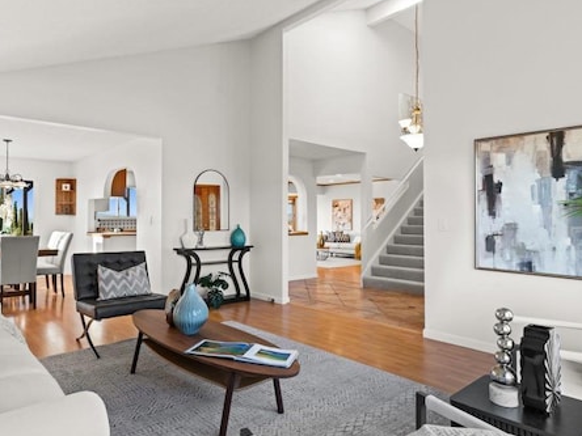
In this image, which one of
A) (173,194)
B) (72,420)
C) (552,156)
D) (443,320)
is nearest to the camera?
(72,420)

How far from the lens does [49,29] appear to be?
2884 millimetres

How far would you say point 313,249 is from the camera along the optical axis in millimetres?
8202

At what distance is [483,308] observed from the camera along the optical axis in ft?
12.8

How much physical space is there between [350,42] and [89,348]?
263 inches

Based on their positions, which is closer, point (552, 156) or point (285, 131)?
point (552, 156)

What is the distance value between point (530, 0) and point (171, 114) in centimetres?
389

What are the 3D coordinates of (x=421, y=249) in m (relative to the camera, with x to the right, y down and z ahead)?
(2.03, 0.49, 7.01)

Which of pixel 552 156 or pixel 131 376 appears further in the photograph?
pixel 552 156

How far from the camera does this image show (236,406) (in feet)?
8.44

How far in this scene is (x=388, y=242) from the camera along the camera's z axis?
7488 mm

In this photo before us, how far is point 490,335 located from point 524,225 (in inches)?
38.5

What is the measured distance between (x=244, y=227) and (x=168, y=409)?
3828 millimetres

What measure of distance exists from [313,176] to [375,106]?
1.74 metres

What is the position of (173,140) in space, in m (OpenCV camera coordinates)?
(-1.55, -1.02, 5.36)

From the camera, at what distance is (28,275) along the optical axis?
5047mm

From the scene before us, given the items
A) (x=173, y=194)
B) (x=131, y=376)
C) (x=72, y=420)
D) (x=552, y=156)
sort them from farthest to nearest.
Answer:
(x=173, y=194) > (x=552, y=156) > (x=131, y=376) > (x=72, y=420)

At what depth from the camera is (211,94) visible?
5.73 metres

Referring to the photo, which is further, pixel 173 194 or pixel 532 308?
pixel 173 194

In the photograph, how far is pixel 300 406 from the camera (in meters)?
2.62

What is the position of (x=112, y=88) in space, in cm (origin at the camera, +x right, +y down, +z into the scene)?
(-211, -153, 470)

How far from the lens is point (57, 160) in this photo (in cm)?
783

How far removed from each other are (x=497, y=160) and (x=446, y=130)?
561 mm
